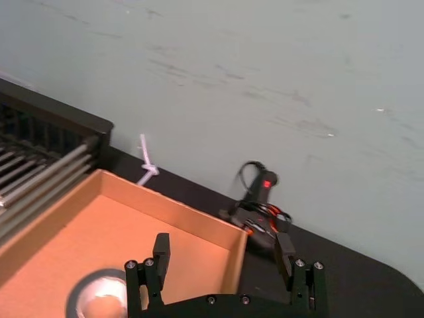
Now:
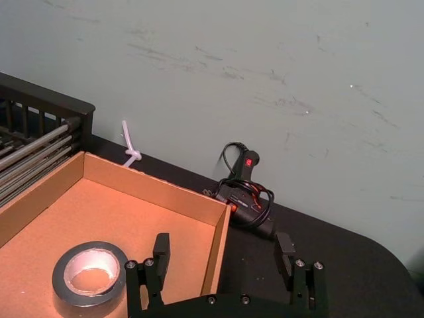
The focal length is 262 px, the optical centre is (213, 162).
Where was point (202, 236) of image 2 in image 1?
[216, 260]
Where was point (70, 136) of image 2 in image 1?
[89, 155]
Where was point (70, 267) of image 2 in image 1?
[83, 295]
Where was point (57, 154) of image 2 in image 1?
[77, 172]
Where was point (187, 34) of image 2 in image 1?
[208, 52]
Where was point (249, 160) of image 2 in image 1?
[267, 182]
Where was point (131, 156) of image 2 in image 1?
[148, 170]
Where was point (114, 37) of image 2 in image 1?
[136, 53]
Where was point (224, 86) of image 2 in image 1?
[244, 105]
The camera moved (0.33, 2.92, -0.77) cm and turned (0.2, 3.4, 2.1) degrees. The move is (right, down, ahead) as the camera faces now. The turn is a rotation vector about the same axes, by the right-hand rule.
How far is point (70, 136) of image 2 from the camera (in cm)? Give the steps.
Same point in image 1: (89, 155)
Lens distortion: small
With the camera's turn undone = (89, 155) rotated by (-0.2, -3.4, -2.1) degrees = (69, 161)
Disparity in y = 161 - 136 = 25 px
Pixels from centre = 161 - 162 = -1 px
Depth = (focal length * move down - pixels from centre * move ahead) / disparity = (262 * 2.92 - (-1) * (-0.77)) / 25 = (765.04 - 0.77) / 25 = 764.27 / 25 = 30.6 cm
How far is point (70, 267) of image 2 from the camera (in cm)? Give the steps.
Same point in image 1: (83, 295)
Lens distortion: small
With the camera's turn undone = (83, 295) rotated by (-0.2, -3.4, -2.1) degrees = (68, 306)
Disparity in y = 306 - 267 = 39 px
Pixels from centre = 306 - 162 = 144 px
Depth = (focal length * move down - pixels from centre * move ahead) / disparity = (262 * 2.92 - 144 * (-0.77)) / 39 = (765.04 - (-110.88)) / 39 = 875.92 / 39 = 22.5 cm
